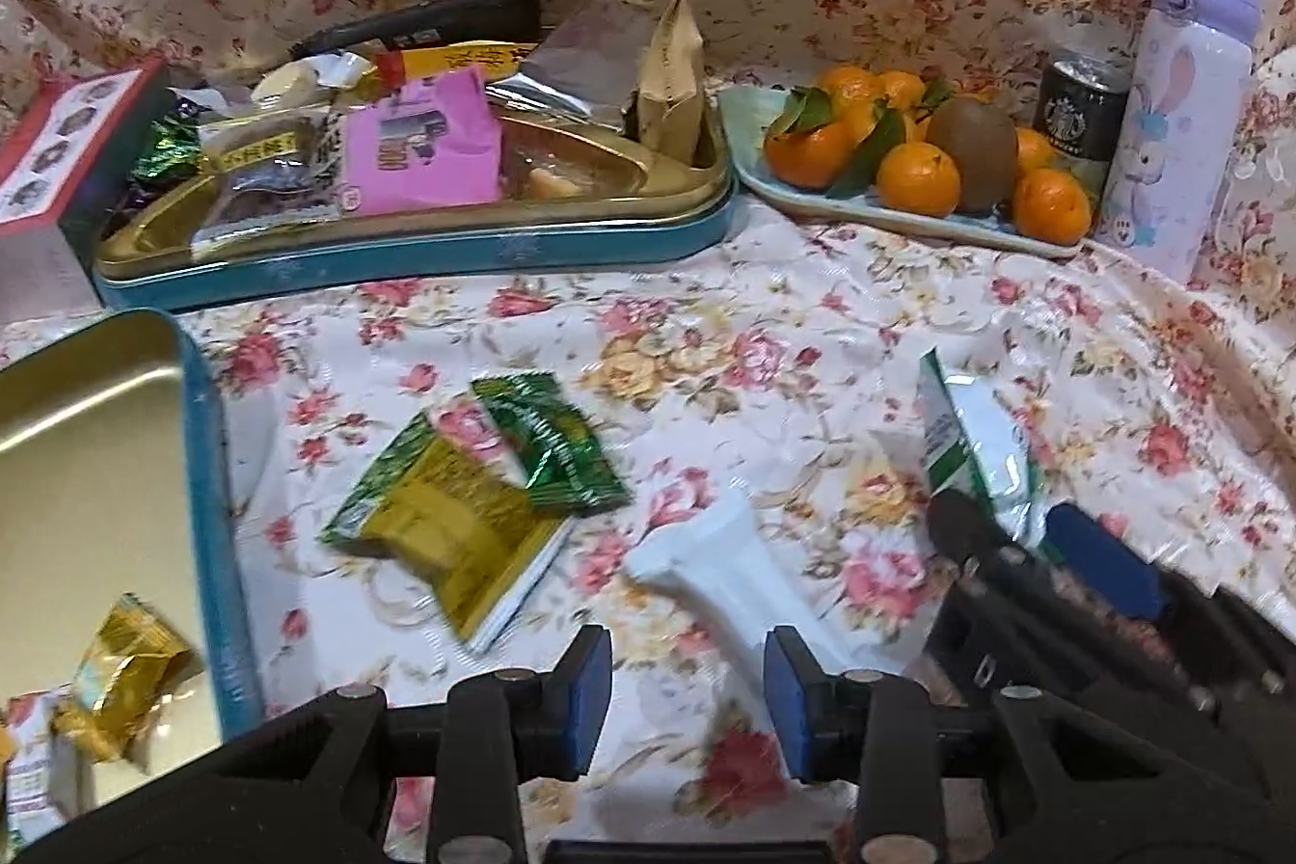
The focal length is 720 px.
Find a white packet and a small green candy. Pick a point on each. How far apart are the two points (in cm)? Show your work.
White packet: pixel (741, 580), depth ≈ 19.2 cm
Small green candy: pixel (548, 445), depth ≈ 21.1 cm
Offset in the image plane ≈ 6.7 cm
Depth offset = 21.1 − 19.2 = 1.9 cm
Straight-line distance = √(offset in the image plane² + depth offset²) = √(6.7² + 1.9²) = 7.0 cm
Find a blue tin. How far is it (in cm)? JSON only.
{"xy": [212, 503], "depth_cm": 18.5}
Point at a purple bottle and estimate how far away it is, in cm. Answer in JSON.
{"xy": [1185, 105], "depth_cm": 26.2}
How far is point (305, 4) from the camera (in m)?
0.318
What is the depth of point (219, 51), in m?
0.317
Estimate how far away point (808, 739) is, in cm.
9.5
